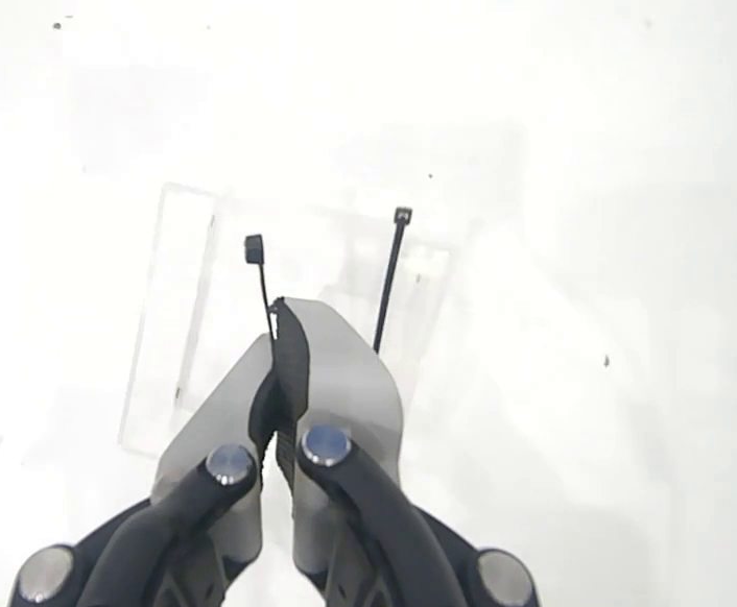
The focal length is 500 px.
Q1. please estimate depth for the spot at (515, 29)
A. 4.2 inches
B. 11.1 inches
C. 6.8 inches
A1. C. 6.8 inches

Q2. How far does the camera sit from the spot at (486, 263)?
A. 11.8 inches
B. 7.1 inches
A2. B. 7.1 inches

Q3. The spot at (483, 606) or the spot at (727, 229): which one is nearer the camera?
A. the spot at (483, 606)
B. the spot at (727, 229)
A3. A. the spot at (483, 606)

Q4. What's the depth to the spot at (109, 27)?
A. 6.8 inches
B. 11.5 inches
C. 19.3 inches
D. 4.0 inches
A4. A. 6.8 inches

